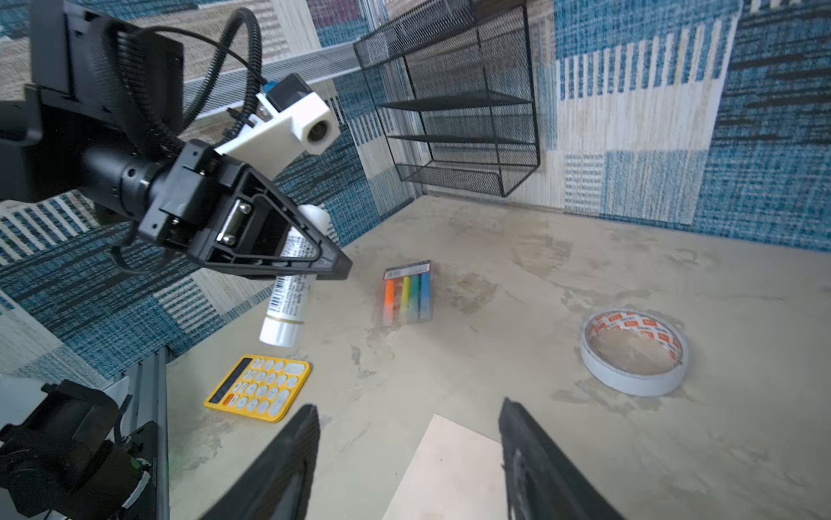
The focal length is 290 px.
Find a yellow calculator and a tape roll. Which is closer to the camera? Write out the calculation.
Yellow calculator: pixel (258, 391), depth ≈ 41.2 cm
Tape roll: pixel (616, 318), depth ≈ 34.1 cm
Compare the depths: 34.1 < 41.2
Closer to the camera: tape roll
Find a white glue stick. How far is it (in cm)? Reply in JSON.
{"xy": [290, 295], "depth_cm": 19.2}
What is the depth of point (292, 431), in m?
0.079
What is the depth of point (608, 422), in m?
0.273
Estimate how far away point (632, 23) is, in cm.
40.5
